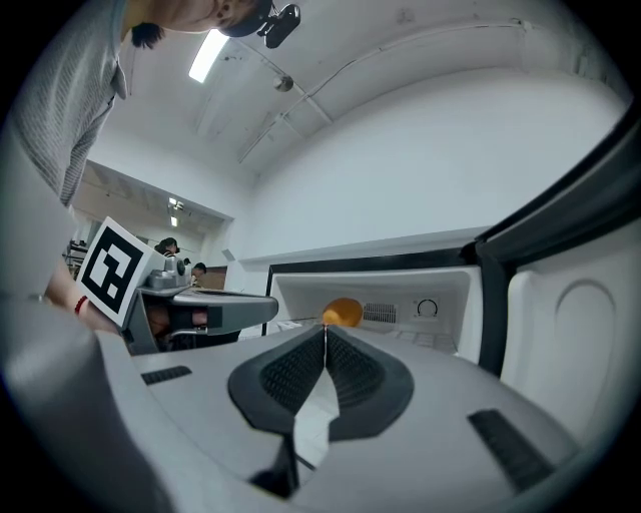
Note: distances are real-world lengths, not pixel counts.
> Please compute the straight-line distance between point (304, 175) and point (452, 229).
The distance of point (304, 175) from point (452, 229) is about 1.52 metres.
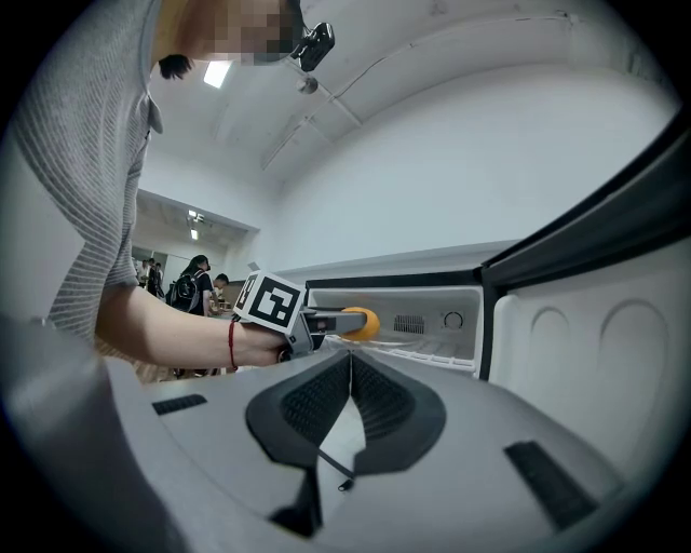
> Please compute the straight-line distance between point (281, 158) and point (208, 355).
The distance of point (281, 158) from point (208, 355) is about 2.99 metres.
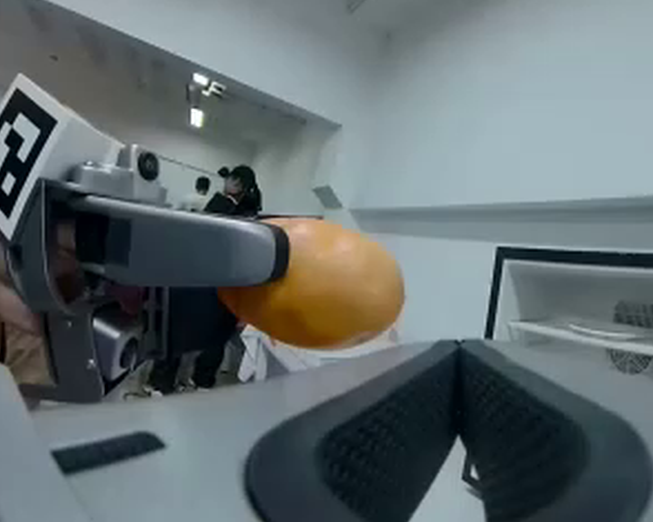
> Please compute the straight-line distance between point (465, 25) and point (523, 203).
The distance of point (465, 25) from point (523, 203) is about 1.45 metres.
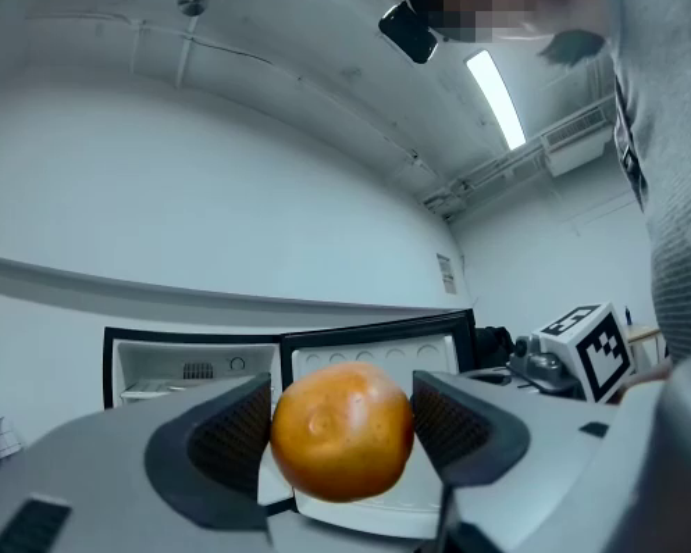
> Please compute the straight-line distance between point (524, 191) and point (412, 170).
The distance of point (524, 191) from point (412, 170) is about 1.87 metres.
